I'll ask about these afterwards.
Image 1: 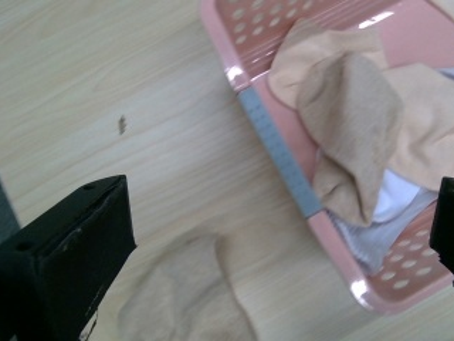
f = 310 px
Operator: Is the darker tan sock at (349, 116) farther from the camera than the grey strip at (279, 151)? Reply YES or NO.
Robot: YES.
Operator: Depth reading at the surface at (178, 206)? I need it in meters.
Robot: 0.255 m.
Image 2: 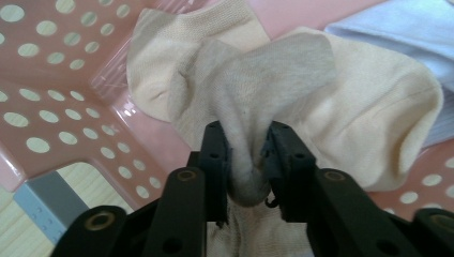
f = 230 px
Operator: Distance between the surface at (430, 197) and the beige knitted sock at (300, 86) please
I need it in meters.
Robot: 0.092 m.
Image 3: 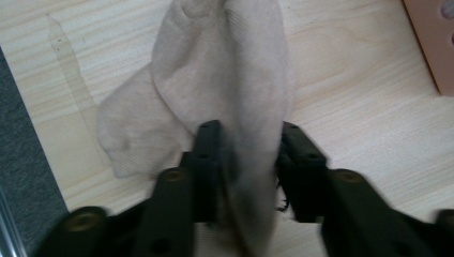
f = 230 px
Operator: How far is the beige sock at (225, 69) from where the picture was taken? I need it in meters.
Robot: 0.107 m.
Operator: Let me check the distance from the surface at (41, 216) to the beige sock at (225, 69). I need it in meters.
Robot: 0.954 m.
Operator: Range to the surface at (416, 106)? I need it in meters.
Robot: 0.133 m.
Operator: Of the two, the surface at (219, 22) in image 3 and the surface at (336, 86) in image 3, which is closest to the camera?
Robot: The surface at (219, 22) in image 3.
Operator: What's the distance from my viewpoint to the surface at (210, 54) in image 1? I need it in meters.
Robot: 0.264 m.
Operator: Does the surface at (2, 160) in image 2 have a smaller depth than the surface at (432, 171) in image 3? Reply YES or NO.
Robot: YES.
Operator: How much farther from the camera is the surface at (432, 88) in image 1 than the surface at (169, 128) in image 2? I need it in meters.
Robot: 0.056 m.
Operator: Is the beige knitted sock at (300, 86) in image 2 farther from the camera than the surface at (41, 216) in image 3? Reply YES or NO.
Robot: NO.
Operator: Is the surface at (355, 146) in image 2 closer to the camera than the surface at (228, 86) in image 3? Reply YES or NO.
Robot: NO.
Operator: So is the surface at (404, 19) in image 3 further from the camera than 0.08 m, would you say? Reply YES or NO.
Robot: YES.
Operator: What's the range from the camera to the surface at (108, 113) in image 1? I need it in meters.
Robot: 0.268 m.
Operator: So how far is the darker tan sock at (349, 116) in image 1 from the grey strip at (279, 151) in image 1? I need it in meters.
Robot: 0.068 m.
